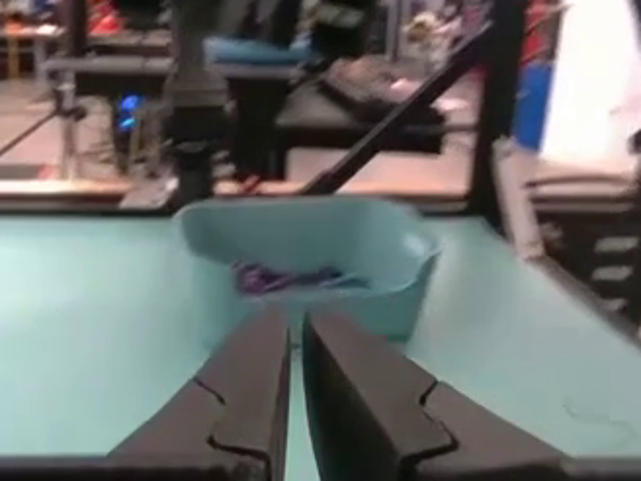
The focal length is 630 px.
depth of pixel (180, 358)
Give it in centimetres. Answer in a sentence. In camera coordinates, pixel (180, 358) has a depth of 44.2 cm.
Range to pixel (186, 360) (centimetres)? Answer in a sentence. Pixel (186, 360) sits 44.3 cm from the camera.
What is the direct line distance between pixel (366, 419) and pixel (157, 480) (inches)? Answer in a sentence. Pixel (157, 480) lies at a distance from pixel (366, 419) of about 1.6 in.
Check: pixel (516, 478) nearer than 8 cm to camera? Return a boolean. True
